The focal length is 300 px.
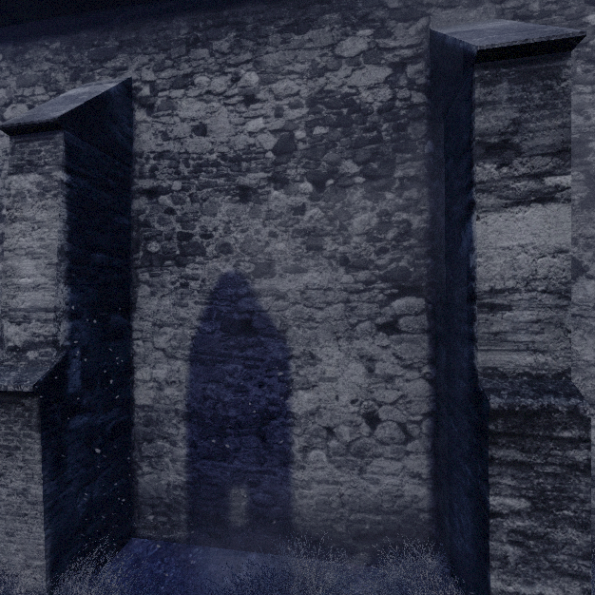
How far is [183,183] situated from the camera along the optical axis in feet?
12.5

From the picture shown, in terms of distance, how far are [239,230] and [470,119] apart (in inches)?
98.6

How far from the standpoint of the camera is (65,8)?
13.0ft

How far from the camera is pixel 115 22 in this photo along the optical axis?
3960 mm

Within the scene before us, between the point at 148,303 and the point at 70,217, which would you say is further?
the point at 148,303

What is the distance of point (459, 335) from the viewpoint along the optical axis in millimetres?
2623

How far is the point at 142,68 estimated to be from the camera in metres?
3.90

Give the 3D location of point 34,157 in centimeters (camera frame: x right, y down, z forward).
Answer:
(-261, -140, 301)

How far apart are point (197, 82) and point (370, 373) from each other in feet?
13.5

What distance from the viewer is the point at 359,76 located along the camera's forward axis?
11.4 ft

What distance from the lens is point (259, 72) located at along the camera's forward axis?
3.65 metres

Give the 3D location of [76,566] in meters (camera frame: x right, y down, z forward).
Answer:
(-2.25, 2.73, 3.08)

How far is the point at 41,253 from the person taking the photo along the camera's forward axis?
293 centimetres

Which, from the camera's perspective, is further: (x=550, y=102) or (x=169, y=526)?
(x=169, y=526)

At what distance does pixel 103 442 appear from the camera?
3.45 meters

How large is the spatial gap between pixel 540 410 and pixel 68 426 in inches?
160

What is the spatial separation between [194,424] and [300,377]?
1475mm

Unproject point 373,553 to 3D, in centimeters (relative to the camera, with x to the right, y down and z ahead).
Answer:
(85, 287, 342)

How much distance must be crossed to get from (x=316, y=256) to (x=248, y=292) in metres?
0.93

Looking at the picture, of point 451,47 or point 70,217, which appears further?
point 70,217

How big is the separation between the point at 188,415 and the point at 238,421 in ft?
2.11

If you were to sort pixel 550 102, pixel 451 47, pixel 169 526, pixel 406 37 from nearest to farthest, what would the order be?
pixel 550 102 → pixel 451 47 → pixel 406 37 → pixel 169 526

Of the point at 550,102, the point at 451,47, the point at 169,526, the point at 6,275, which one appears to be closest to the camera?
the point at 550,102
